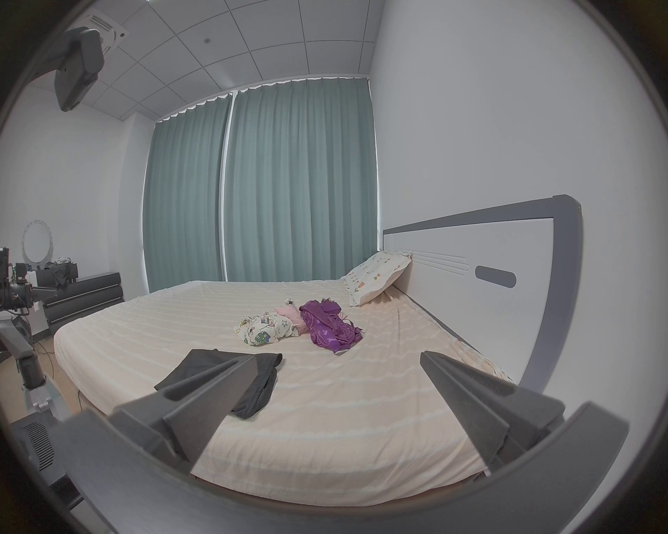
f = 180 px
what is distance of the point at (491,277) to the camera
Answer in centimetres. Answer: 40.4 centimetres or so.
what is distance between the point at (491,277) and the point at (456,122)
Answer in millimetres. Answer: That's roughly 565 millimetres.
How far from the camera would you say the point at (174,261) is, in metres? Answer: It's about 1.940 metres away.
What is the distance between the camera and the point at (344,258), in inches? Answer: Around 78.4 inches.
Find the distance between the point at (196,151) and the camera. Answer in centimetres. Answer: The camera is 173.6 centimetres from the point at (196,151).
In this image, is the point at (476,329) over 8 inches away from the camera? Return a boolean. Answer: true
